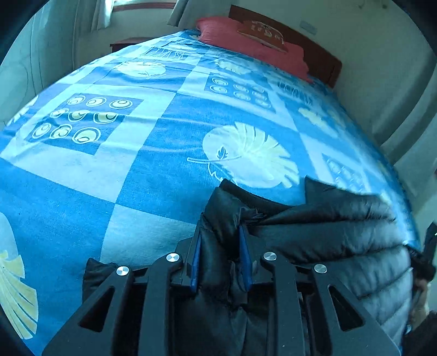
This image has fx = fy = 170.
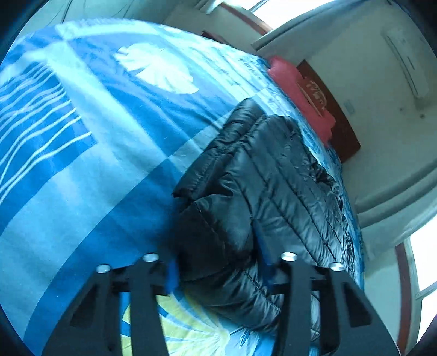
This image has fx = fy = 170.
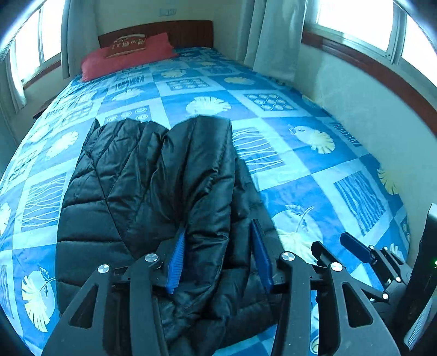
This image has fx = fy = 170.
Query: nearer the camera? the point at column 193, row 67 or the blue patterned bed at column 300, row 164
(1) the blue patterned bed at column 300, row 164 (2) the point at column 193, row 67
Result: (1)
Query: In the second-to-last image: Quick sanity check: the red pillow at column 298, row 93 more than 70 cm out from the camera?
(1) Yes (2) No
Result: (1)
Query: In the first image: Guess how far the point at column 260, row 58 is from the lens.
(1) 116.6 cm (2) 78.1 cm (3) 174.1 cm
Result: (2)
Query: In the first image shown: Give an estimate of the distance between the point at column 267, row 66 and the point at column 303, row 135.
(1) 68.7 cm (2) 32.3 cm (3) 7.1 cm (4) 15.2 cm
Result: (1)
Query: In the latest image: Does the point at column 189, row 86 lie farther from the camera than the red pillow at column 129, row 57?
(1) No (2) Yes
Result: (1)
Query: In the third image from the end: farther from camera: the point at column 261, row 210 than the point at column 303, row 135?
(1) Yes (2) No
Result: (2)
